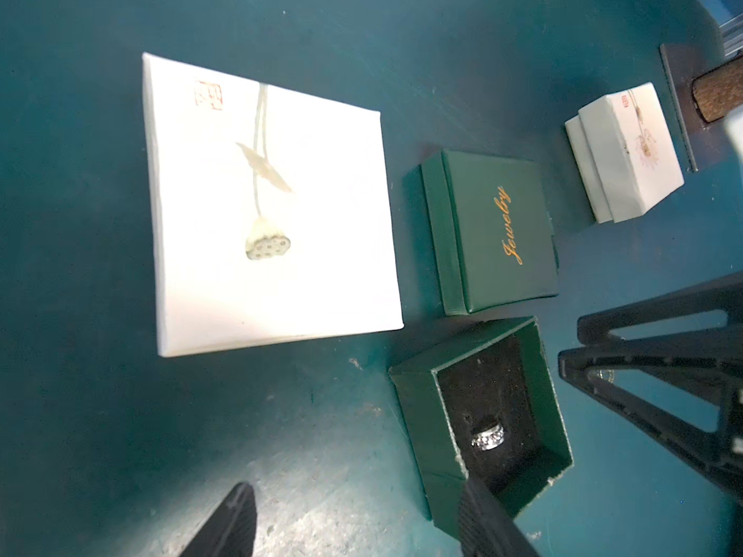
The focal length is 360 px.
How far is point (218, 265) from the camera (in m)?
0.111
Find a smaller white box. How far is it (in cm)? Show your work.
Location: (620, 135)
Edges: (605, 95), (644, 212)
Apparent size = √((644 - 605)² + (212 - 95)²) = 123 px
Actual size ≈ 8.4 cm
Depth = focal length × actual size / apparent size = 360 × 8.4 / 123 = 24.6 cm
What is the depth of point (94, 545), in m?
0.116
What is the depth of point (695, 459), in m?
0.139
